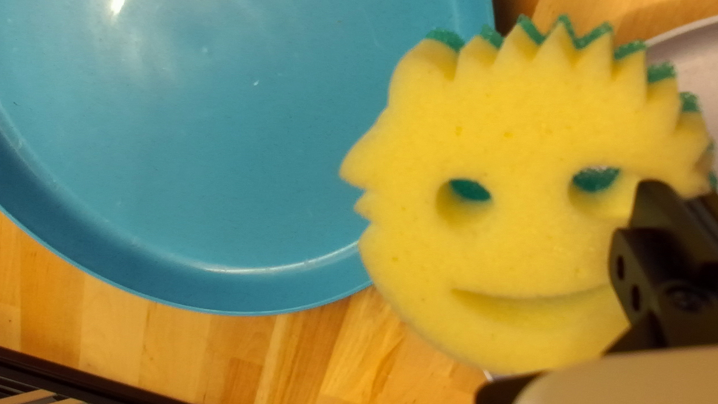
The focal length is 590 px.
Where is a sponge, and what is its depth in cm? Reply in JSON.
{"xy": [533, 119], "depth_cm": 14.2}
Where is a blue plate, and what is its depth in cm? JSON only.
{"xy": [149, 73], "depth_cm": 26.5}
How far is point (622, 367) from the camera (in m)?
0.08
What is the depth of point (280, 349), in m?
0.34
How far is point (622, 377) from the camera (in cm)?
7.5
